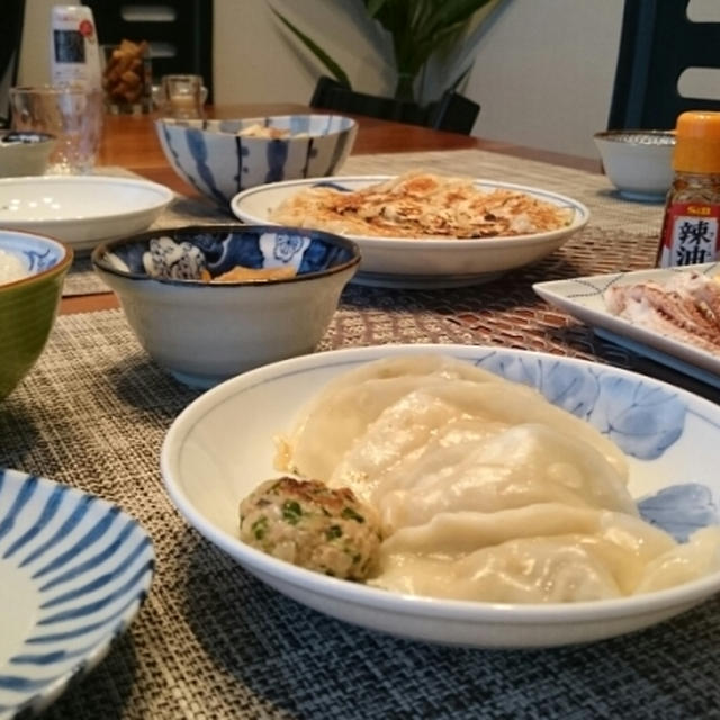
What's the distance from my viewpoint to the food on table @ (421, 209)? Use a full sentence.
The food on table @ (421, 209) lies at roughly 97.2 cm from the camera.
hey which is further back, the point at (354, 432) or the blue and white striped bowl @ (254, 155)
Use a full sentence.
As for the point at (354, 432) and the blue and white striped bowl @ (254, 155), the farther away is the blue and white striped bowl @ (254, 155).
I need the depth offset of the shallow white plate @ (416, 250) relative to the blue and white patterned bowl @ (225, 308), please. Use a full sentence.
The shallow white plate @ (416, 250) is more remote from the camera than the blue and white patterned bowl @ (225, 308) by 14.1 cm.
